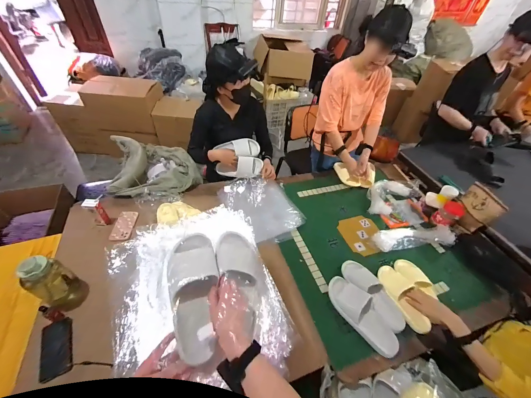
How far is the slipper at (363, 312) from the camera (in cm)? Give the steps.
Edges: (330, 280), (398, 350)
Physical size across the line of sight ≈ 36.3 cm
Size in the image = √((398 − 330)² + (350 − 280)²) = 98 px
Focal length ≈ 230 px
Distance = focal length × physical size / size in the image = 230 × 36.3 / 98 = 85.2 cm
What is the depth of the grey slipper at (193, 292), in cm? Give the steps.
Edges: (193, 234), (193, 366)
Physical size across the line of sight ≈ 30.5 cm
Size in the image = 366 − 234 = 132 px
Distance = focal length × physical size / size in the image = 230 × 30.5 / 132 = 53.1 cm
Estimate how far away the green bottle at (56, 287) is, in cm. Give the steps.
Edges: (22, 261), (80, 305)
Physical size across the line of sight ≈ 23.8 cm
Size in the image = √((80 − 22)² + (305 − 261)²) = 73 px
Distance = focal length × physical size / size in the image = 230 × 23.8 / 73 = 75.0 cm
